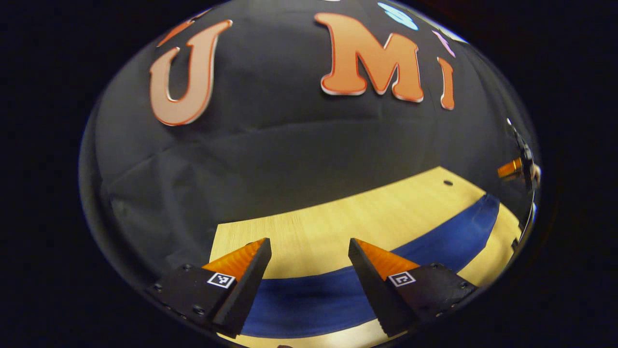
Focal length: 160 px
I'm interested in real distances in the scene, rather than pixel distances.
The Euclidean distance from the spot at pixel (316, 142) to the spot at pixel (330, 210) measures 0.252 meters.
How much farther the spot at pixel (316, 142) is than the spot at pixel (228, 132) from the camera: 0.073 meters.
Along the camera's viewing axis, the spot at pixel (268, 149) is 0.335 meters out.
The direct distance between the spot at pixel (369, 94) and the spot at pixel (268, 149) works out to 0.277 meters.
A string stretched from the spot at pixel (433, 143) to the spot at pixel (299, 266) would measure 0.676 meters.
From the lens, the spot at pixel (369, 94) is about 0.293 meters away.
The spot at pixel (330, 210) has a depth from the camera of 0.477 meters.
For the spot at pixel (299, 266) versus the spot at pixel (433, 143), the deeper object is the spot at pixel (433, 143).
